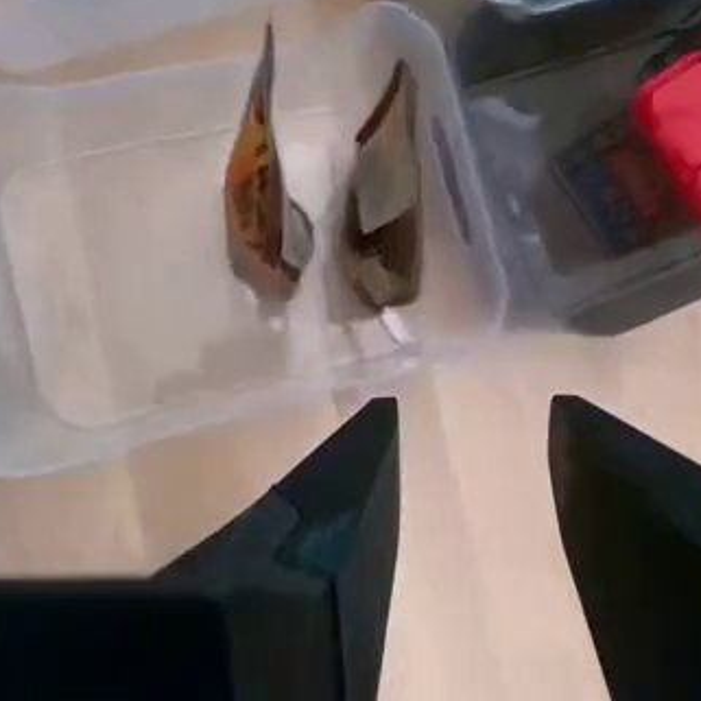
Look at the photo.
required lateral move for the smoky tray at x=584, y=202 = right
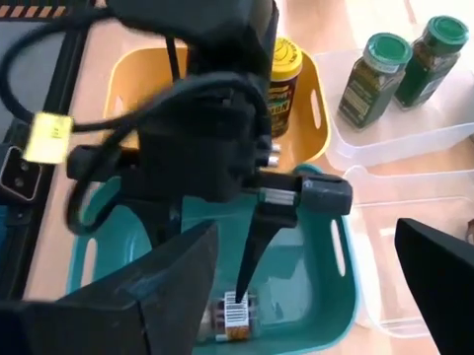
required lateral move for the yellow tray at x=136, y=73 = left
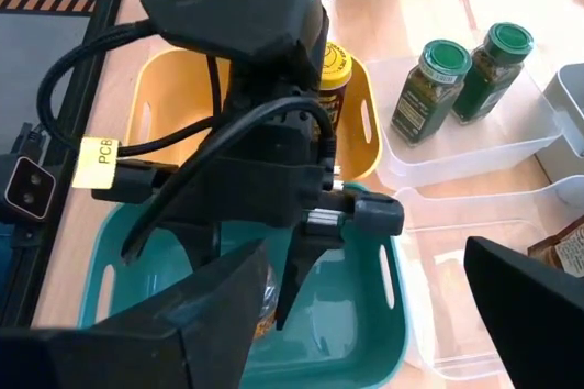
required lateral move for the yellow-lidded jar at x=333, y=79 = left
